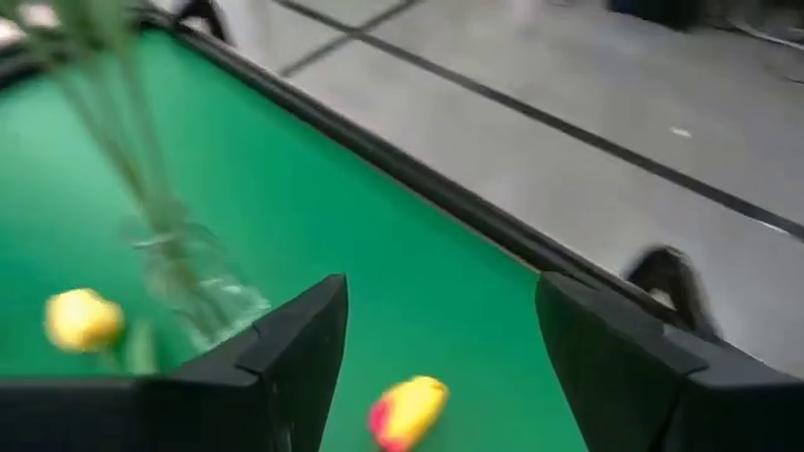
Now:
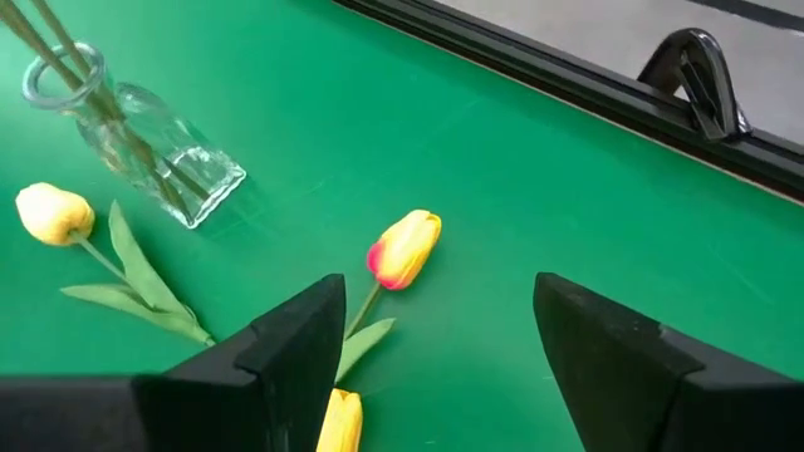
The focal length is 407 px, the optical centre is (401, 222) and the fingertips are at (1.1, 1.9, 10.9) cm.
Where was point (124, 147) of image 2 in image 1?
[178, 280]
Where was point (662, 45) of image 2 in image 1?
[644, 258]
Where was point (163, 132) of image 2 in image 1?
[213, 269]
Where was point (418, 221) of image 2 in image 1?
[424, 389]
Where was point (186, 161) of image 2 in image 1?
[222, 293]
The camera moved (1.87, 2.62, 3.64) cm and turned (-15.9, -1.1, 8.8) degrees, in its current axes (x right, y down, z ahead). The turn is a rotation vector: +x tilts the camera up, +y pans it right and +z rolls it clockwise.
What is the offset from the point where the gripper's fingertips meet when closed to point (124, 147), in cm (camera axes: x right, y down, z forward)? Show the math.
In image 1: (178, 280)
Lens distortion: small
Without the rotation = (178, 280) rotated by (15.9, 1.1, -8.8) degrees = (193, 199)
Disparity in x = 193 - 124 = 69 px
Pixels from centre = 193 - 401 = -208 px
Depth = (focal length × move right - pixels from centre × move ahead) / disparity = (407 × 1.87 - (-208) × 3.64) / 69 = (761.09 - (-757.12)) / 69 = 1518.21 / 69 = 22.0 cm
Right of the camera = (x - centre x) × depth / focal length = (124 - 401) × 22.0 / 407 = -15.0 cm
Down from the camera = (y - centre y) × depth / focal length = (147 - 222) × 22.0 / 407 = -4.1 cm
Offset = (right, down, depth) - fingertips = (-15.0, -4.1, 22.0) - (1.1, 1.9, 10.9) = (-16.1, -6.0, 11.1) cm
Is that point where the fingertips would close? no
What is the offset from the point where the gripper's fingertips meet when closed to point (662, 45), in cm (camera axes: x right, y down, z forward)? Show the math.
In image 1: (644, 258)
Lens distortion: small
Without the rotation = (644, 258) rotated by (15.9, 1.1, -8.8) degrees = (655, 104)
Disparity in y = 104 - 45 = 59 px
Pixels from centre = 104 - 222 = -118 px
Depth = (focal length × move down - pixels from centre × move ahead) / disparity = (407 × 2.62 - (-118) × 3.64) / 59 = (1066.34 - (-429.52)) / 59 = 1495.86 / 59 = 25.4 cm
Right of the camera ≈ 16.6 cm
Down from the camera ≈ -11.2 cm
Offset = (right, down, depth) - fingertips = (16.6, -11.2, 25.4) - (1.1, 1.9, 10.9) = (15.5, -13.1, 14.5) cm
Is that point where the fingertips would close? no
